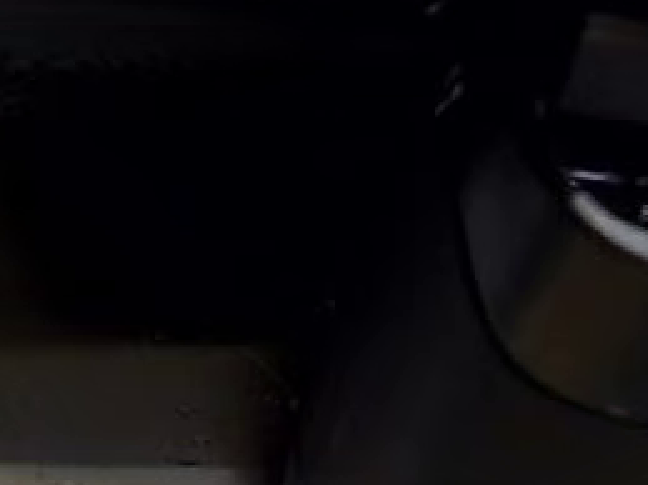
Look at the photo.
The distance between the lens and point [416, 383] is 66 mm.
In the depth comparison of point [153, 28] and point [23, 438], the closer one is point [153, 28].
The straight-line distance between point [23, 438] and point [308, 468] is 43 mm.
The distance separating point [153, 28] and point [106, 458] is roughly 64 mm.
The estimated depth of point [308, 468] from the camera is 84 mm.
